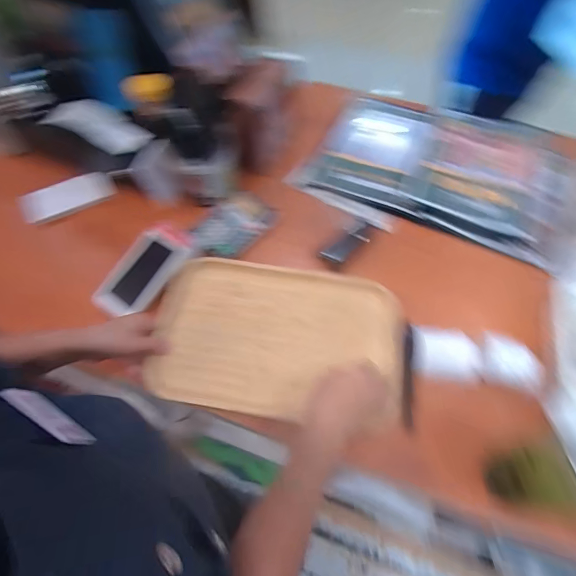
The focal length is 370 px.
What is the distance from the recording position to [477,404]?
1.600 feet

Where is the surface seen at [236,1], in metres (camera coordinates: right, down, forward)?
(-0.110, -0.615, 0.794)

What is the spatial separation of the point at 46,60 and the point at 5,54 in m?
0.084

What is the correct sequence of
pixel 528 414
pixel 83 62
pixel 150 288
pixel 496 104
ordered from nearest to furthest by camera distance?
pixel 528 414
pixel 150 288
pixel 83 62
pixel 496 104

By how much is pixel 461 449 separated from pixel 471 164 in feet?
1.793

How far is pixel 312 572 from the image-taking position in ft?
3.619

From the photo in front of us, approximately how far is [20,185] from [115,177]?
0.674 feet

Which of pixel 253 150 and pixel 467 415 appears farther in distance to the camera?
pixel 253 150

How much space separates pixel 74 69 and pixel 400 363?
756 millimetres

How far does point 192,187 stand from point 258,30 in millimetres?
524

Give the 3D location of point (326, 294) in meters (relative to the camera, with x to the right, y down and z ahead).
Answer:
(0.062, 0.011, 0.589)

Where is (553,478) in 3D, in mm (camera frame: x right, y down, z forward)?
(298, 214, 415)

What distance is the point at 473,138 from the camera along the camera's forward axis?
77.6cm

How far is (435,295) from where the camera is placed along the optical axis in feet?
1.943

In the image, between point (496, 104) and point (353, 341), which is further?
point (496, 104)

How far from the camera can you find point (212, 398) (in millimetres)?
506

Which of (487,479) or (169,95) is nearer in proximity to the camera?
(487,479)

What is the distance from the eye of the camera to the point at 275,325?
568mm

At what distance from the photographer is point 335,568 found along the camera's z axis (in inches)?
43.62

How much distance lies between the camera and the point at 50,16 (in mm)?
621

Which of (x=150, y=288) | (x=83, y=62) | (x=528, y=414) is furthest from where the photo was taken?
(x=83, y=62)

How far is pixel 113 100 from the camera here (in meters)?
0.671
